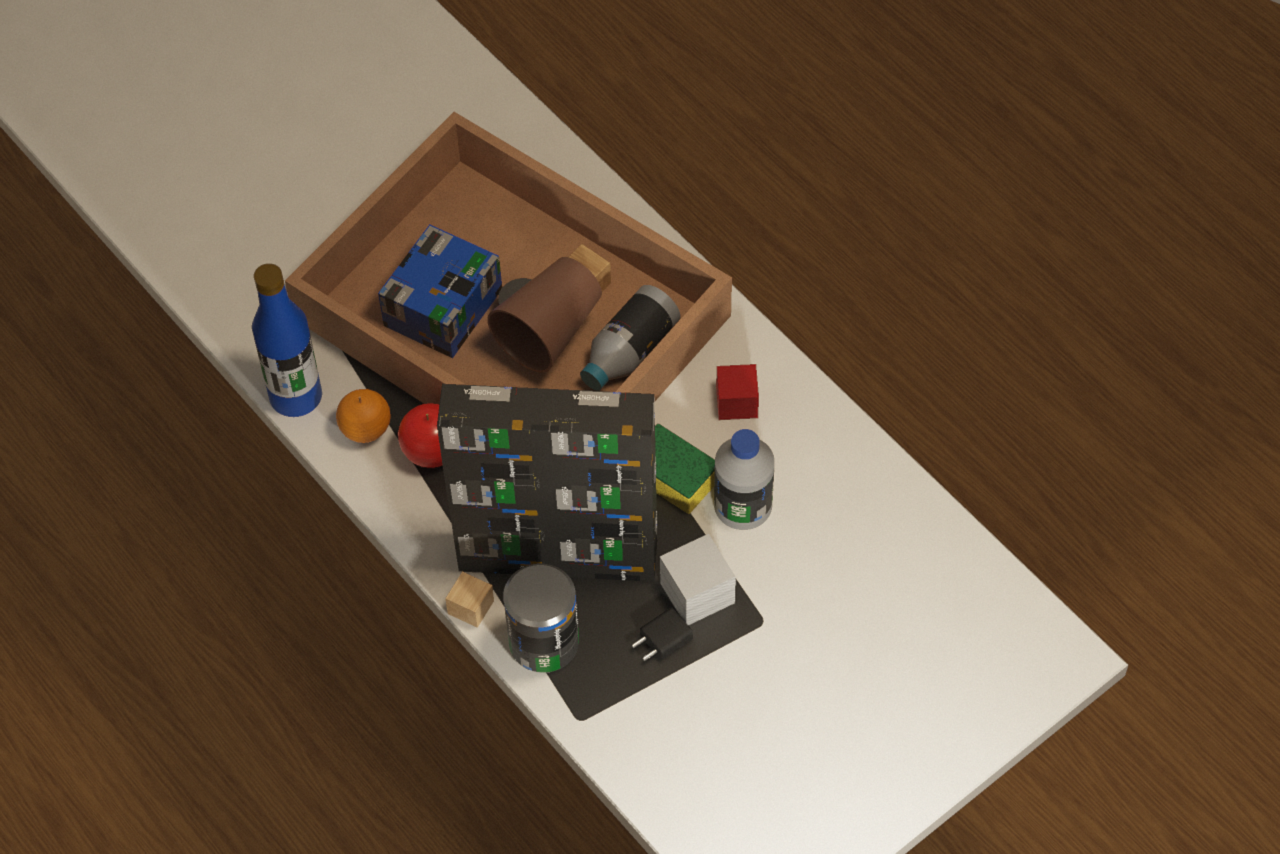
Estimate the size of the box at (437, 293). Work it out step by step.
Physical span ~ 12.7 cm
Edges: (407, 336), (473, 244)
Span in pixels = sqrt((473 - 407)**2 + (336 - 244)**2) = 113 px
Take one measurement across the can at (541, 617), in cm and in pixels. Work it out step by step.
Physical span ~ 7.1 cm
Edges: (506, 621), (576, 615)
Span in pixels = sqrt((576 - 506)**2 + (621 - 615)**2) = 70 px
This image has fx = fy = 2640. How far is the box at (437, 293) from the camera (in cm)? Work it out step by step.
Depth = focal length * physical span / span in pixels = 2640 * 12.7 / 113 = 296.7 cm
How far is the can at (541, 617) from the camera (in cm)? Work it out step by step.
Depth = focal length * physical span / span in pixels = 2640 * 7.1 / 70 = 267.8 cm
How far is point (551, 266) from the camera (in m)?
2.926
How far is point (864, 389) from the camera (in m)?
3.938
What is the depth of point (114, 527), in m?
3.831
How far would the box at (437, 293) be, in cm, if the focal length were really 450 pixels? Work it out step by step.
Depth = focal length * physical span / span in pixels = 450 * 12.7 / 113 = 50.6 cm
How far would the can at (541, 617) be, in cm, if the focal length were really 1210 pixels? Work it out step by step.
Depth = focal length * physical span / span in pixels = 1210 * 7.1 / 70 = 122.7 cm
